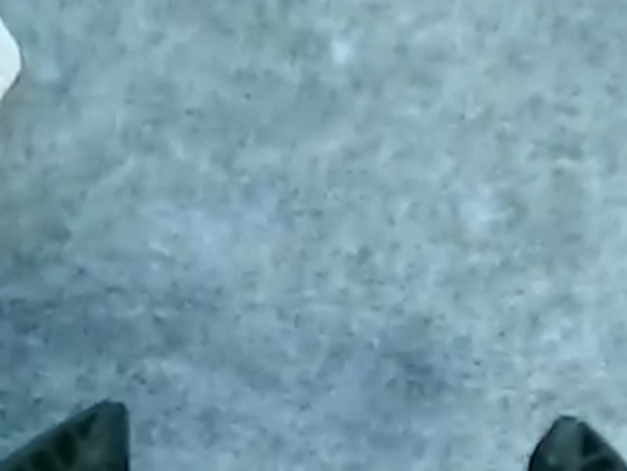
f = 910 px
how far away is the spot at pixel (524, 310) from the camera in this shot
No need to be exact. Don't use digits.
Fourteen centimetres.
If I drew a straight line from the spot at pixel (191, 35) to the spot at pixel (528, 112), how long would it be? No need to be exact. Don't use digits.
Five centimetres.
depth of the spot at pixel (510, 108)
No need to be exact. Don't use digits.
Fourteen centimetres.
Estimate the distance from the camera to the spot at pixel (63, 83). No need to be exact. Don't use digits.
Thirteen centimetres.
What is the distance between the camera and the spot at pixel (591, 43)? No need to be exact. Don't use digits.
Fourteen centimetres.
